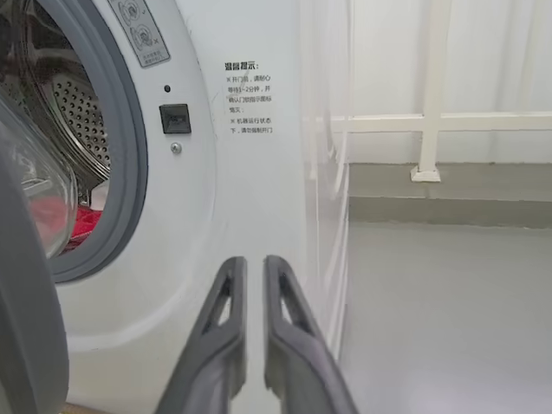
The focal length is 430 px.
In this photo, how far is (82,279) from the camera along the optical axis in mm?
403

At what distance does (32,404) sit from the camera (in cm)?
17.2

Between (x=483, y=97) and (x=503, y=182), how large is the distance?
0.216 metres

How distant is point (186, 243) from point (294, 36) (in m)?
0.188

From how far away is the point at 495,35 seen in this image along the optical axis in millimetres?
1013

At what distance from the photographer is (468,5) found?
3.263 ft

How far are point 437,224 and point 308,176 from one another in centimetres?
84.4

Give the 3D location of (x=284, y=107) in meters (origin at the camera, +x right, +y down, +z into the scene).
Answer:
(0.005, -0.063, 0.267)

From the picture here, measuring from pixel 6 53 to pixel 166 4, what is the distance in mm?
486

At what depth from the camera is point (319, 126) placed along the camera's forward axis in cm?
32.4

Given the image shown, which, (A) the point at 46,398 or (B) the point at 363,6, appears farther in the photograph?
(B) the point at 363,6

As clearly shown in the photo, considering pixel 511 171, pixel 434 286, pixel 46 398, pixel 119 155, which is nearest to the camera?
pixel 46 398

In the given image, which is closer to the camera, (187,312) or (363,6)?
(187,312)

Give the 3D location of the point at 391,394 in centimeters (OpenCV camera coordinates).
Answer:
(16.3, 26.9, 62.4)

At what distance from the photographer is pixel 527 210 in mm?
1003

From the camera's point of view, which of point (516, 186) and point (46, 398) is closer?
point (46, 398)

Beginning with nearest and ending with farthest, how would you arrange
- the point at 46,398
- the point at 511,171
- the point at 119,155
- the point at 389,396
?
the point at 46,398
the point at 119,155
the point at 389,396
the point at 511,171

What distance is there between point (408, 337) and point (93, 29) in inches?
26.10

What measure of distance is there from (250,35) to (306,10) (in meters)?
0.038

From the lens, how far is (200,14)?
9.87 inches

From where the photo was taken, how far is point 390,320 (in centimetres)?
77.0

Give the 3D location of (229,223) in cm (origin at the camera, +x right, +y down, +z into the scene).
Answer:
(-3.6, 1.2, 31.4)

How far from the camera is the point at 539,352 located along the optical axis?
26.95 inches
